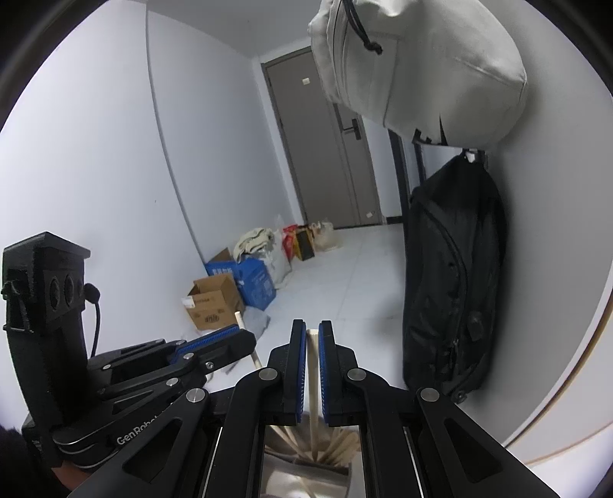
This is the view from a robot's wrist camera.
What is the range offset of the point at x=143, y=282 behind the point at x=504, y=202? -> The point at x=143, y=282 is 0.68 metres farther back.
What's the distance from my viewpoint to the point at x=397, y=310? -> Roughly 1.13 metres from the viewpoint.
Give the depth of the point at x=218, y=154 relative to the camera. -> Roughly 1.47 metres from the viewpoint.
